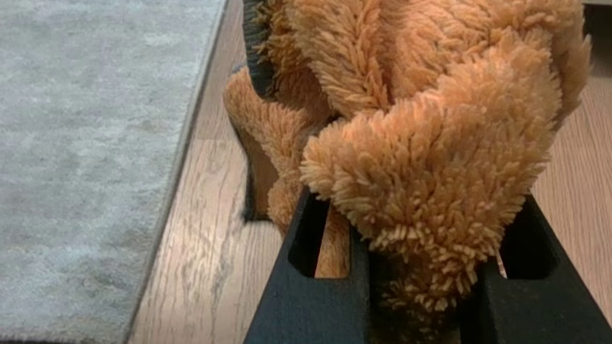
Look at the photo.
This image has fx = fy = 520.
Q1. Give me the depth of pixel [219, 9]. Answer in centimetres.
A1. It's about 103.7 cm away.

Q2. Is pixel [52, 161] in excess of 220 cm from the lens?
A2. No.

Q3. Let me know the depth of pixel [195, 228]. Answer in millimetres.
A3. Depth: 813 mm.

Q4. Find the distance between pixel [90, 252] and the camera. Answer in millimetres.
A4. I'd say 795 mm.

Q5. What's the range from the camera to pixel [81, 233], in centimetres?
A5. About 81.1 cm from the camera.

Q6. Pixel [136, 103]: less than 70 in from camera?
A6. Yes.

